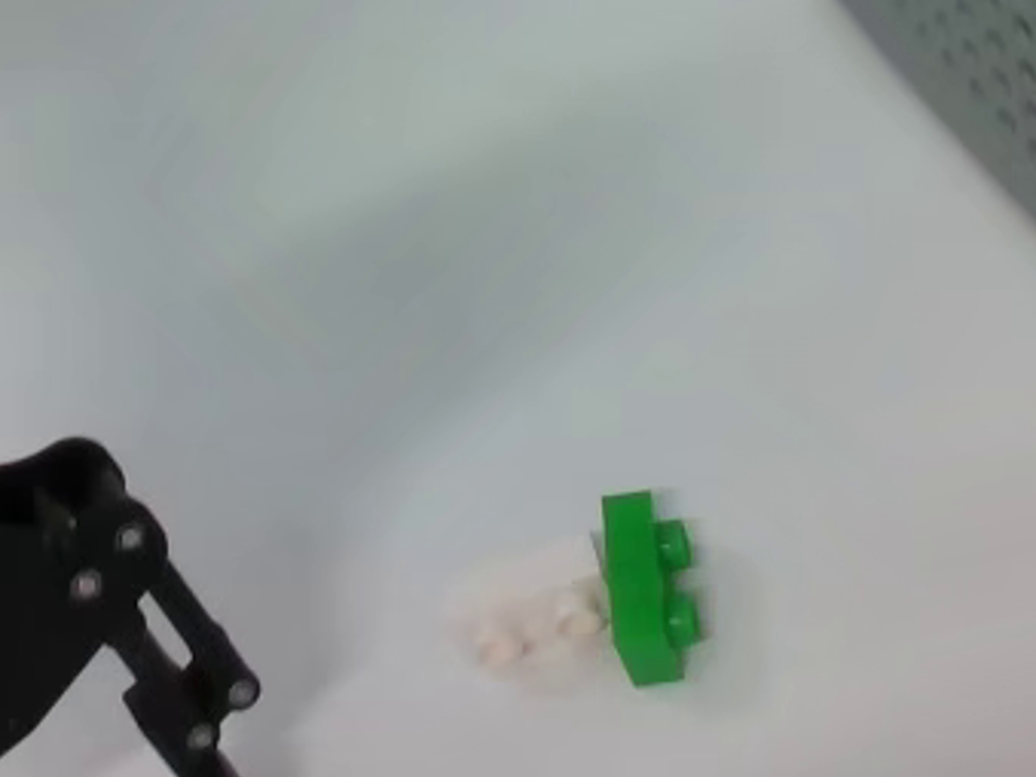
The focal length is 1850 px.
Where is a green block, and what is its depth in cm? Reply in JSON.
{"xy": [655, 619], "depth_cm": 32.2}
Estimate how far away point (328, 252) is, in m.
0.44
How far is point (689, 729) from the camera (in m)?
0.32
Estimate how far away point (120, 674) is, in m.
0.38
